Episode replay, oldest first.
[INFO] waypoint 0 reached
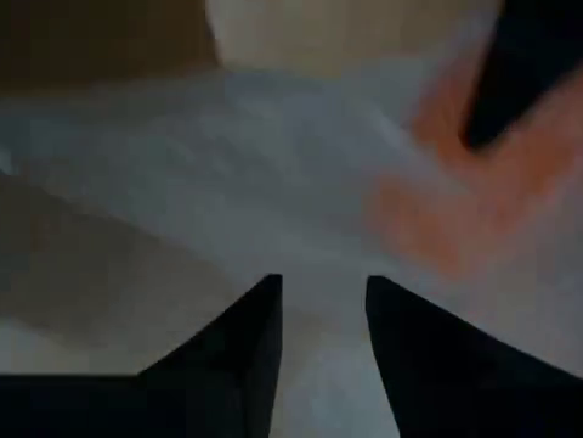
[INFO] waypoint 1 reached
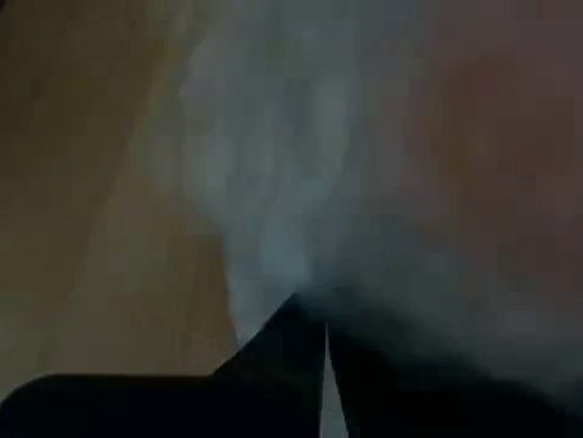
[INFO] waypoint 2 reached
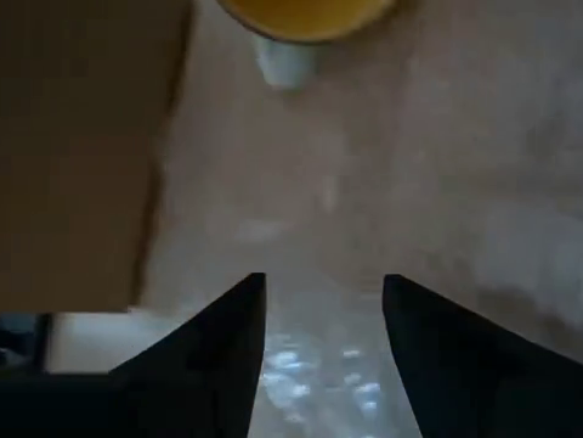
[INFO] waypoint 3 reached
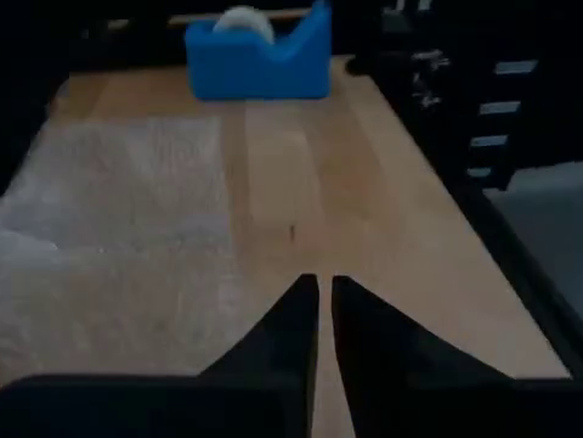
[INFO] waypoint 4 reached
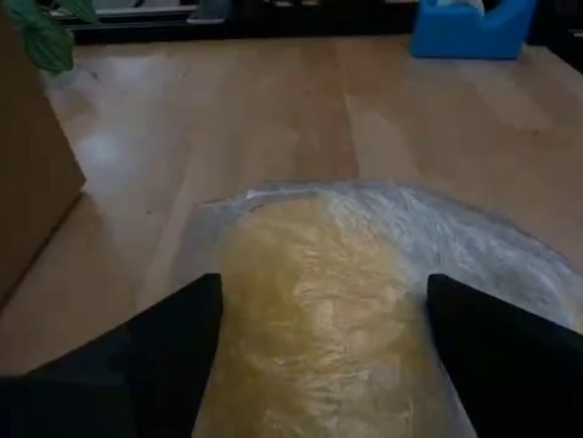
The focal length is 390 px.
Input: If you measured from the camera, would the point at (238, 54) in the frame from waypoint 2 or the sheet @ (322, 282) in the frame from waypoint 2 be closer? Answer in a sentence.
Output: Measured from the camera, the closer of the point at (238, 54) in the frame from waypoint 2 and the sheet @ (322, 282) in the frame from waypoint 2 is the sheet @ (322, 282) in the frame from waypoint 2.
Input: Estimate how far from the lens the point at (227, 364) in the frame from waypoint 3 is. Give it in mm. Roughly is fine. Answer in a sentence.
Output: The distance from the camera to the point at (227, 364) in the frame from waypoint 3 is 60 mm.
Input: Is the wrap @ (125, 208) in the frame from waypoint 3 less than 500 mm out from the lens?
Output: yes
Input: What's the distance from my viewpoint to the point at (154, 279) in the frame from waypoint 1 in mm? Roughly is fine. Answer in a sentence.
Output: The point at (154, 279) in the frame from waypoint 1 appears at a camera distance of 126 mm.
